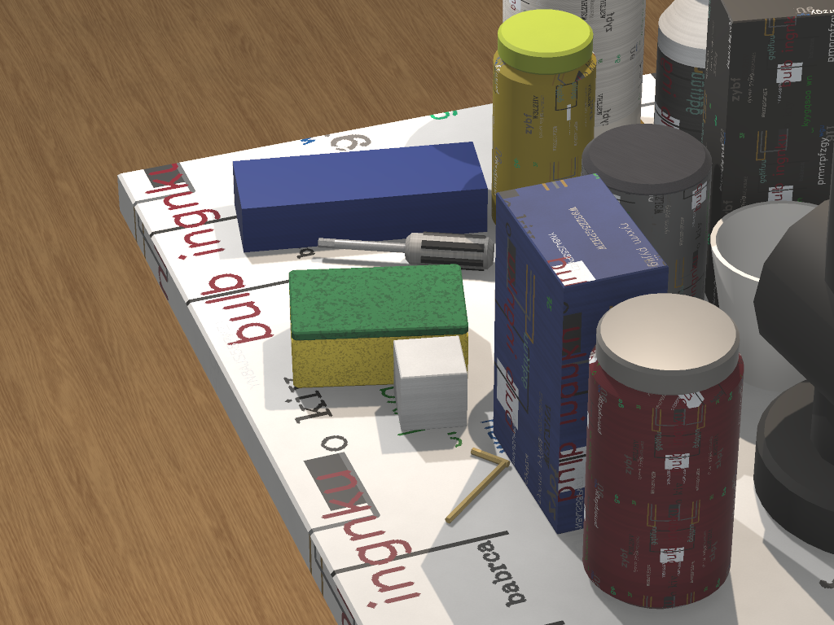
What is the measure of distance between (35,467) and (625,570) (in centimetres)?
126.6

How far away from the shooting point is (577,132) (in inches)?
72.35

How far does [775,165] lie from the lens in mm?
1765

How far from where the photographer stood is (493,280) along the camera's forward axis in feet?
6.07

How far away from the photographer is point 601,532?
158.2 cm

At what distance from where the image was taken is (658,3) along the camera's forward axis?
3.47 metres

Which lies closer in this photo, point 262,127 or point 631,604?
point 631,604

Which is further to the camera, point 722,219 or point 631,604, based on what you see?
point 722,219

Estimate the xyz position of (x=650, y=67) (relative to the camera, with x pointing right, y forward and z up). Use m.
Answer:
(0.252, 3.351, 0.265)

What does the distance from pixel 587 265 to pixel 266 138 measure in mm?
1682

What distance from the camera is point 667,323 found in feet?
5.07

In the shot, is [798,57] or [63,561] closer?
[798,57]

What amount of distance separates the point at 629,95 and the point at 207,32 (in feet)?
5.08

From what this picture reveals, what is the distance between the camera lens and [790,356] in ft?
5.35

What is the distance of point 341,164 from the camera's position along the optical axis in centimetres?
189.9

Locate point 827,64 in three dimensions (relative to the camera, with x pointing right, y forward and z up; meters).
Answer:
(0.229, 1.732, 0.139)

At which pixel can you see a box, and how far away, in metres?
(555, 323), 1.583 metres

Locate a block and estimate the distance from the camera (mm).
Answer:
[359,195], 1870 mm

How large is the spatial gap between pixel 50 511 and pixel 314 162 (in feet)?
2.93
